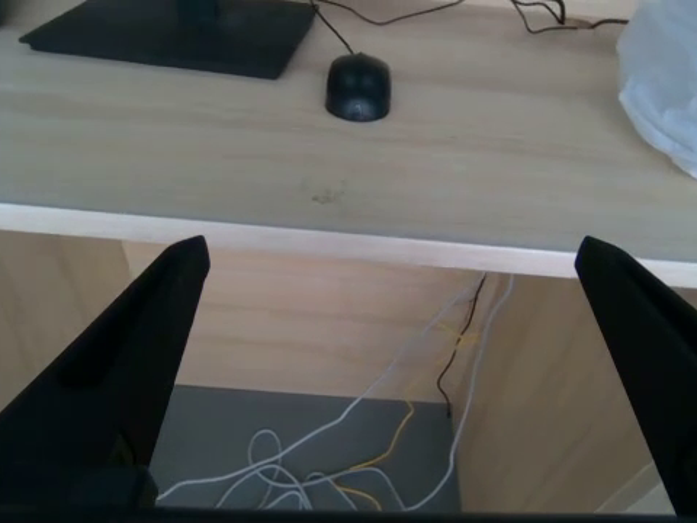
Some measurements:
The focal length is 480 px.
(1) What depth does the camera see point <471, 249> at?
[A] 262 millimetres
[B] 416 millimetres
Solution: [A]
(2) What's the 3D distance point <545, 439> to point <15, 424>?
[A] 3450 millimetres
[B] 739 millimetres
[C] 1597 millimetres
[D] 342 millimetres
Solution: [B]
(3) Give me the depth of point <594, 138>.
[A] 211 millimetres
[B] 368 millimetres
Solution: [B]
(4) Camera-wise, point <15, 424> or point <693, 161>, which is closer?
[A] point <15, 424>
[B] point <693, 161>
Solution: [A]
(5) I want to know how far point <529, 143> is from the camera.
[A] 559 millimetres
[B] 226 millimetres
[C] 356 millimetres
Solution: [C]
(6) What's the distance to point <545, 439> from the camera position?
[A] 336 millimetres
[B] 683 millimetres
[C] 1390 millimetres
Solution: [B]
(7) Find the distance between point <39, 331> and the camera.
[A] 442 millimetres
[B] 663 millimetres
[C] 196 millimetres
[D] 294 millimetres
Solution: [B]
